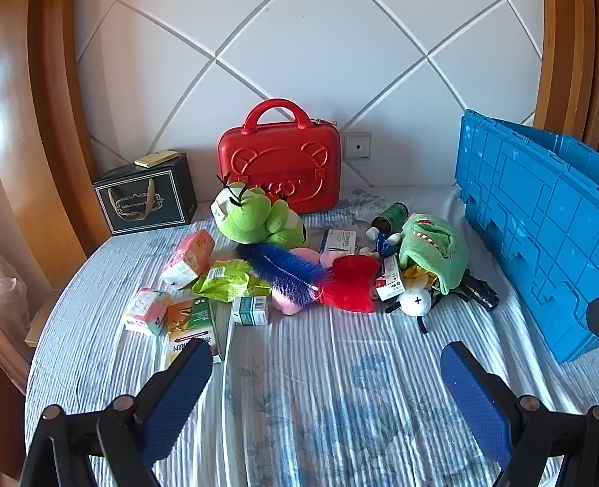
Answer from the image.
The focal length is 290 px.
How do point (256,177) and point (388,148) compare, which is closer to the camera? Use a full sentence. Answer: Between point (256,177) and point (388,148), the one that comes first in depth is point (256,177).
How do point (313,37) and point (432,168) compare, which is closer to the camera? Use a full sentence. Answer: Between point (313,37) and point (432,168), the one that comes first in depth is point (313,37).
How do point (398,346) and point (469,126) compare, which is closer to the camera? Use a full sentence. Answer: Between point (398,346) and point (469,126), the one that comes first in depth is point (398,346).
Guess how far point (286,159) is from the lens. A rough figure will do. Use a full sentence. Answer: From where the picture was taken, point (286,159) is about 636 millimetres away.
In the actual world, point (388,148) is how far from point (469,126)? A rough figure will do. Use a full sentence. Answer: The straight-line distance between point (388,148) and point (469,126) is 284 millimetres.
